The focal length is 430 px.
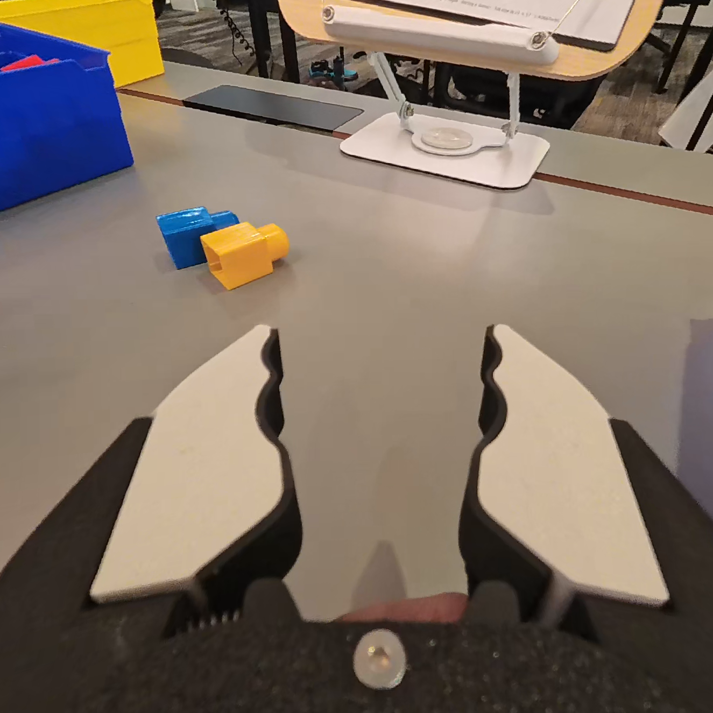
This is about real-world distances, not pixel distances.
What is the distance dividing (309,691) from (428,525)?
0.165m

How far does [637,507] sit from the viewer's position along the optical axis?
68 mm

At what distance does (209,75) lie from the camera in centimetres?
76.3

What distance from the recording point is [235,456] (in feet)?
0.268

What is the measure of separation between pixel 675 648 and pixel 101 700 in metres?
0.066

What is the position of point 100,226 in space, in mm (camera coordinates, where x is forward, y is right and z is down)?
(403, -223, -113)

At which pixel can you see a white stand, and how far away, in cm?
[445, 145], 50.7 cm

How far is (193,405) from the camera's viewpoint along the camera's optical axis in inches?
3.74

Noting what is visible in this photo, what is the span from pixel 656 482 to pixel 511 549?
0.101ft

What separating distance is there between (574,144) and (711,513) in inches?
19.28

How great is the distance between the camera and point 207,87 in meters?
0.709

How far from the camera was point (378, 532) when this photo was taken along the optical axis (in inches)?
7.87

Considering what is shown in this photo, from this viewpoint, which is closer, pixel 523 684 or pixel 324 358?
pixel 523 684

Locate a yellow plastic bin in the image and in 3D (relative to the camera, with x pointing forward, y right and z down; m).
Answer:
(82, 27), at (0.624, -0.367, -0.445)

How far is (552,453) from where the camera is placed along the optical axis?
7.9cm

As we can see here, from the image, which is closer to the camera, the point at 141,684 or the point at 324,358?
the point at 141,684

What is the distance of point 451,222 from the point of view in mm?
401

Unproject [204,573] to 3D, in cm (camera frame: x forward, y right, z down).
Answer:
(6.3, -2.1, 3.1)
